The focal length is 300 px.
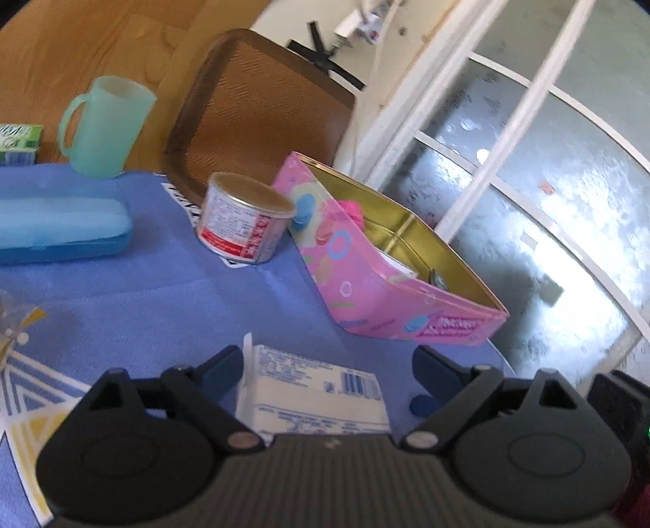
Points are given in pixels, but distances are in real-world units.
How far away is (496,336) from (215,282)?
1.827 feet

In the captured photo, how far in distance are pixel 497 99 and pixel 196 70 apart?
23.94 inches

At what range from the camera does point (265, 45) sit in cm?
32.9

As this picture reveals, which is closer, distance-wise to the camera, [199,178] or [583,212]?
[199,178]

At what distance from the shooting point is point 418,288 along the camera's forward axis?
240mm

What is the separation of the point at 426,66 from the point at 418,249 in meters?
0.448

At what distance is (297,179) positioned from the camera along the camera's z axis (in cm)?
36.0

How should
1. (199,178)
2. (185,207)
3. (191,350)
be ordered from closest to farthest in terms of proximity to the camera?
(191,350) < (185,207) < (199,178)

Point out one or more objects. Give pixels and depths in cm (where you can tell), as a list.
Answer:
- green box (18, 142)
- brown chair (260, 110): 39.4 cm
- blue case (61, 228)
- mint mug (108, 126): 20.6 cm
- red-and-white can (244, 219): 22.8 cm
- blue cloth (163, 293): 16.9 cm

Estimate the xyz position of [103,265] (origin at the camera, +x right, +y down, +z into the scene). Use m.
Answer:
(-0.147, -0.008, 0.153)

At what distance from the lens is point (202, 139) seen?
360 millimetres

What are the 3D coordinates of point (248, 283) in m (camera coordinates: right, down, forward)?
(-0.064, 0.004, 0.226)

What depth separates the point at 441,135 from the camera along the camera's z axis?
0.611 metres

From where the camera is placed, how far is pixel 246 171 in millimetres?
446

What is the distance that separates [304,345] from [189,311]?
79mm

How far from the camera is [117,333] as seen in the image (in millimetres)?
126

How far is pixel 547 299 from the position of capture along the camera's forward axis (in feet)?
1.592

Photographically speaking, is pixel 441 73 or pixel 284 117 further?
pixel 441 73
